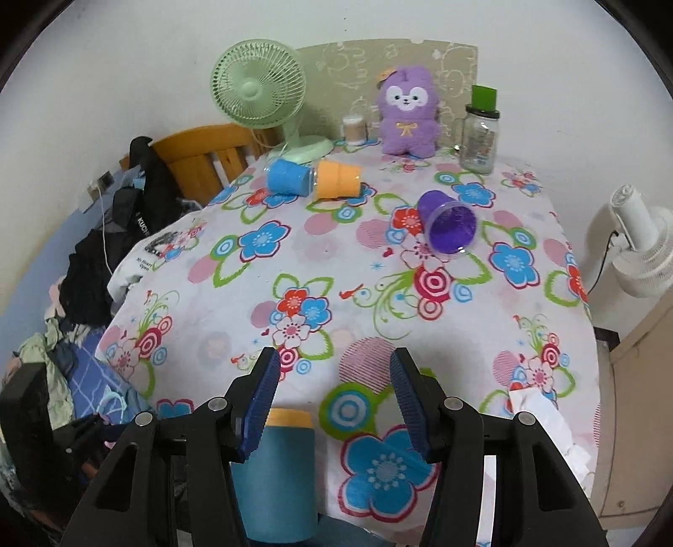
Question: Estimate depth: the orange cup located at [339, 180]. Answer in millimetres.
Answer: roughly 388 mm

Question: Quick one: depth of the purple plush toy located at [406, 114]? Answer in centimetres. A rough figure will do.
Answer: roughly 44 cm

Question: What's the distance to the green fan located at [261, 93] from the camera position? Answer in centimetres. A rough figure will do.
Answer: roughly 39 cm

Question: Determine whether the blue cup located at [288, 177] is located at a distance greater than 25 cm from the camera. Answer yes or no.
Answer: yes

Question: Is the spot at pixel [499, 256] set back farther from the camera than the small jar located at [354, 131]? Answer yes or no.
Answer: no

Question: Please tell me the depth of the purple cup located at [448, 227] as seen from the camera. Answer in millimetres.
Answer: roughly 329 mm

